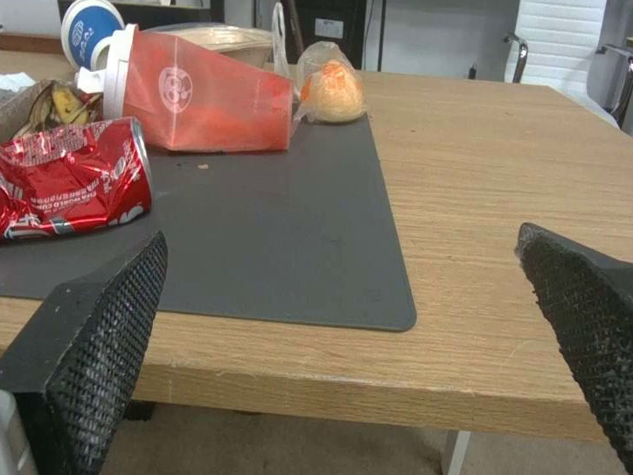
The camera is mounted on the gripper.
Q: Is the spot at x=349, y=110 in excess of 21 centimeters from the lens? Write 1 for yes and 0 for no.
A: 1
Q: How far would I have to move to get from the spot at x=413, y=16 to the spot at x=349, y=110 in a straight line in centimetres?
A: About 244.7 centimeters
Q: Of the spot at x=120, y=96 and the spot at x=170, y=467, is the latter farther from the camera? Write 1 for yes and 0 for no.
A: 1
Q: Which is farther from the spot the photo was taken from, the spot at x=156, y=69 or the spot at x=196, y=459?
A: The spot at x=196, y=459
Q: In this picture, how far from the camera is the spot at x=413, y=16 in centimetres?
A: About 270.0 centimeters
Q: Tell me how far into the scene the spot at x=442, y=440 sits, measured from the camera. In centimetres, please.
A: About 119.7 centimeters
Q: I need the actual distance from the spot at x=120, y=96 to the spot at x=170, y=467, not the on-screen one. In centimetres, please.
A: About 91.6 centimeters
